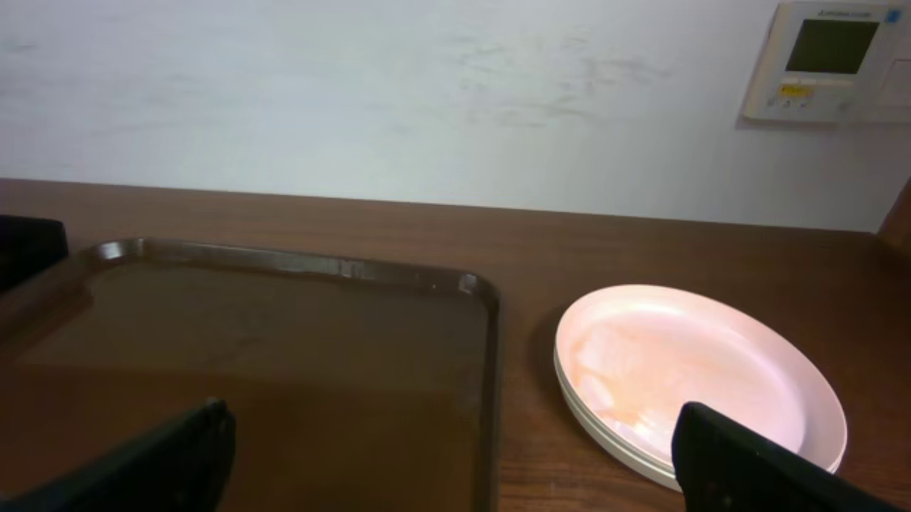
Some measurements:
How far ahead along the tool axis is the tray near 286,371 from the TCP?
about 198 mm

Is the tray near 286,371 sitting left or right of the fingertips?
left

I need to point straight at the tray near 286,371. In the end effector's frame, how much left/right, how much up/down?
122 mm to the left / 147 mm down

